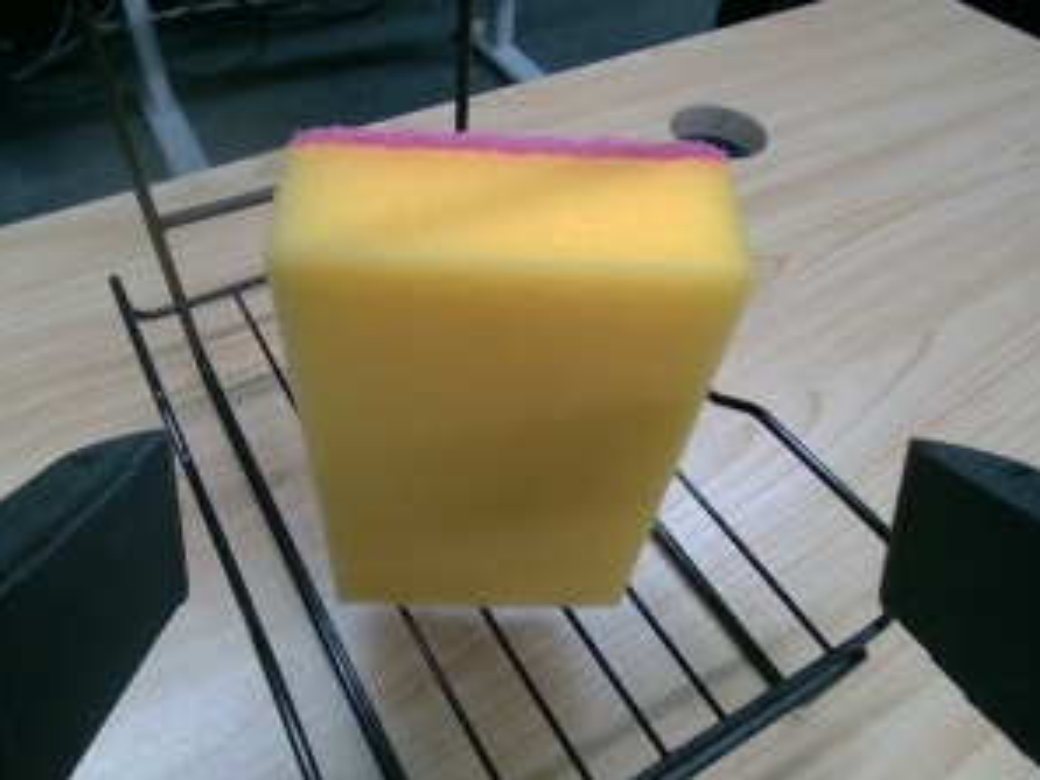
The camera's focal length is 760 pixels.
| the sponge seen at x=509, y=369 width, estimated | 0.066 metres |
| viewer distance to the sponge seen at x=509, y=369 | 0.118 metres |
